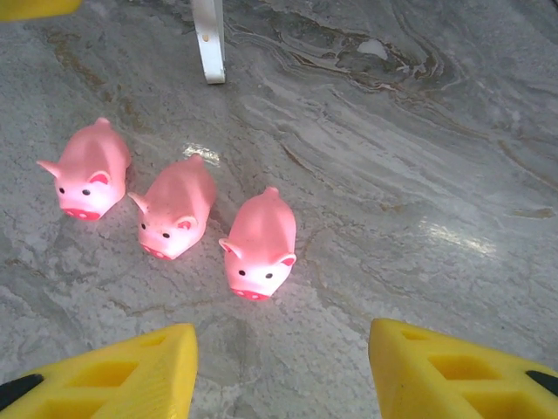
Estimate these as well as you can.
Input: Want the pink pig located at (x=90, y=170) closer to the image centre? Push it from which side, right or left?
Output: left
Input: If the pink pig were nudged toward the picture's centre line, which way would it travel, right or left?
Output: right
